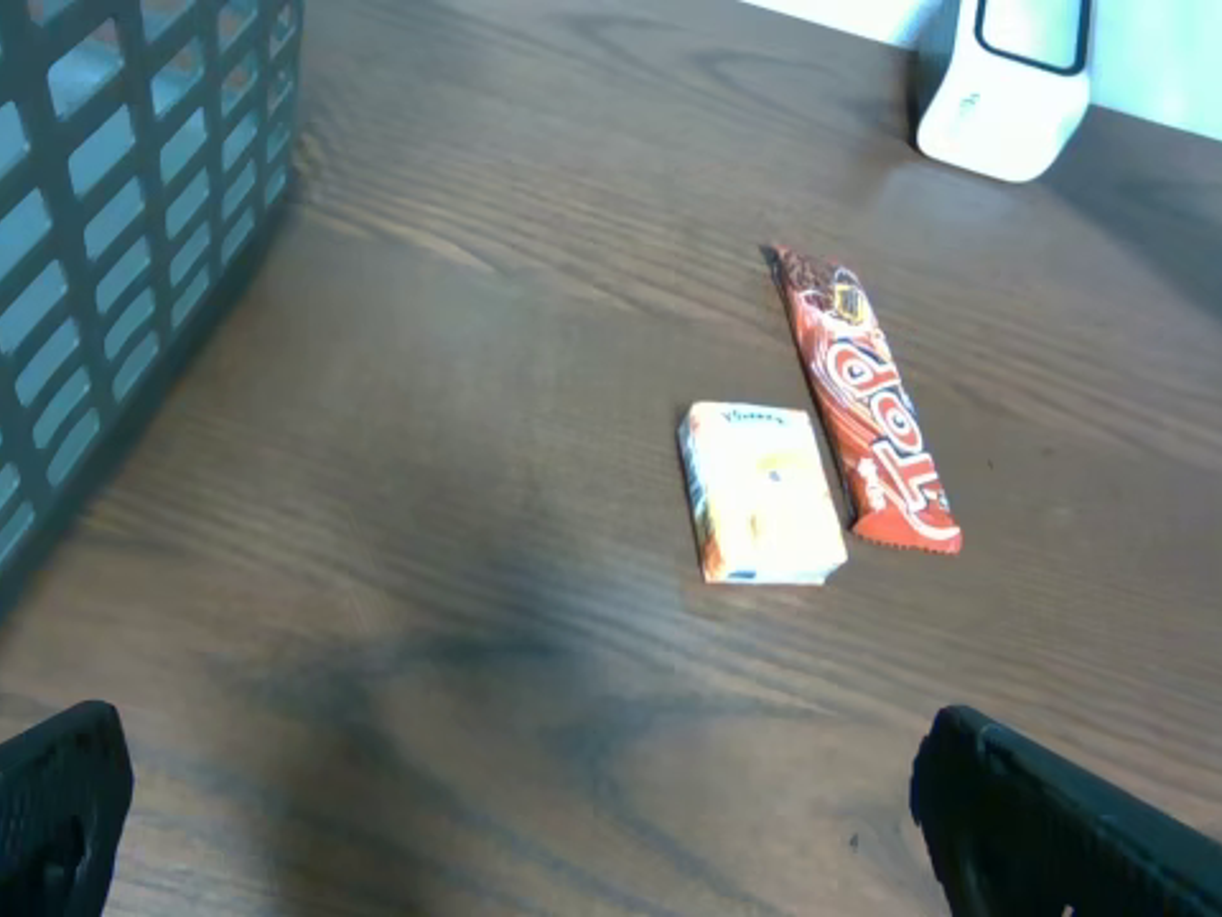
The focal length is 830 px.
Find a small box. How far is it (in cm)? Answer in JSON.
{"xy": [757, 485], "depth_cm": 33.5}
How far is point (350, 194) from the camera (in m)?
0.41
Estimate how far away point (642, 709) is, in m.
0.30
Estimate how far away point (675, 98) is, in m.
0.51
